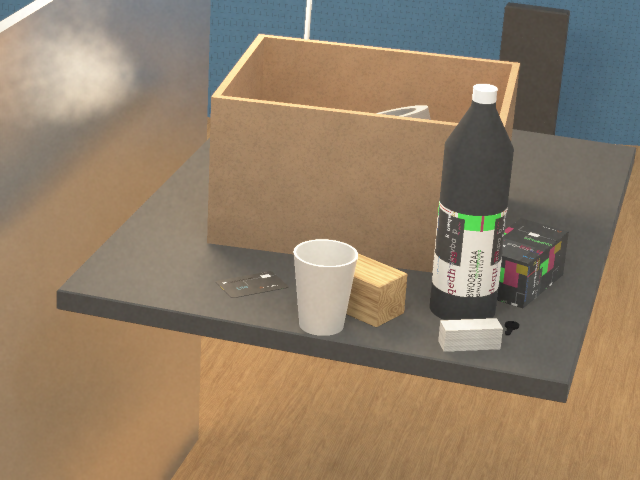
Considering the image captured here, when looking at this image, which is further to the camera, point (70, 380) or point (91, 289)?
point (70, 380)

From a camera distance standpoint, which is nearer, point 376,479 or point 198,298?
point 198,298

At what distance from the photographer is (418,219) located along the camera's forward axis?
220.5 cm

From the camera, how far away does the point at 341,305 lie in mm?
2033

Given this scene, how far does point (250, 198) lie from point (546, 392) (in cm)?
51.8

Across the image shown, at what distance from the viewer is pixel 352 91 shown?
2.456m

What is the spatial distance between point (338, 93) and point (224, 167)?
0.310 m

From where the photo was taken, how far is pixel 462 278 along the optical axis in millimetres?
2070

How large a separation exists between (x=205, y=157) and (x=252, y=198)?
35.6 cm

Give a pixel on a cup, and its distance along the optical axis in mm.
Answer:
(323,284), 2005 mm

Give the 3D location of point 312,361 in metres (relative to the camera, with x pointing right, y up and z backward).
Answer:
(-0.017, -0.268, -3.542)

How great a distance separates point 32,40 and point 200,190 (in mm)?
415

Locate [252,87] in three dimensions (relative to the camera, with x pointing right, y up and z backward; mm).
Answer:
(-101, 229, -2406)

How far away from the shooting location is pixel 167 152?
9.031 ft

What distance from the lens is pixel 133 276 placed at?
2.170 metres

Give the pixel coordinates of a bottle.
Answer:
(472,212)

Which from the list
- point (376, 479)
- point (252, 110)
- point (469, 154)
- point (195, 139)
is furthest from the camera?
point (376, 479)

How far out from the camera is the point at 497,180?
201.8 cm

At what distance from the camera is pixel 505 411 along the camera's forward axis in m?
3.392
